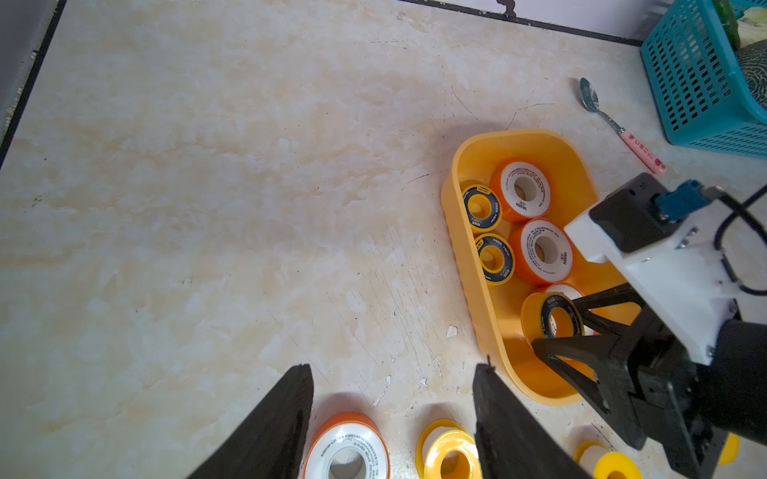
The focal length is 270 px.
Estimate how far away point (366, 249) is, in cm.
29.2
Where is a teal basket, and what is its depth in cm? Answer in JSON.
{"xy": [693, 97], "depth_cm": 38.5}
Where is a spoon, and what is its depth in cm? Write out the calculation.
Position in the image: (589, 97)
Opposite edges: (580, 87), (659, 174)
Size in pixels = √((659 - 580)² + (174 - 87)²) = 118 px
Real size ≈ 16.8 cm
Depth = focal length · real size / size in pixels = 270 · 16.8 / 118 = 38.4 cm
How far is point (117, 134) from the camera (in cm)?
27.8
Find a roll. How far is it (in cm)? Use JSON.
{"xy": [520, 183], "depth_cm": 33.0}
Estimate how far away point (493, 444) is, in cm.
8.0
